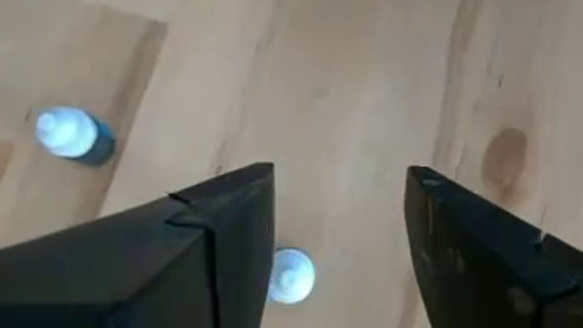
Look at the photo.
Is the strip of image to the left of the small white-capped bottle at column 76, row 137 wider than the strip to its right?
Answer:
no
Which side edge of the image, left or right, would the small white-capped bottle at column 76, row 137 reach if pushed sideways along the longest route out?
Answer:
right
